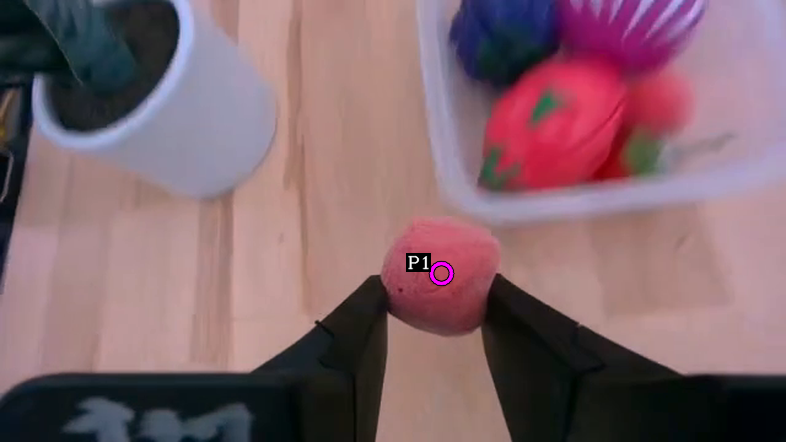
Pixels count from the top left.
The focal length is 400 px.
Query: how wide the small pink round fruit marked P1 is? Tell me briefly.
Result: 1.0 inches wide.
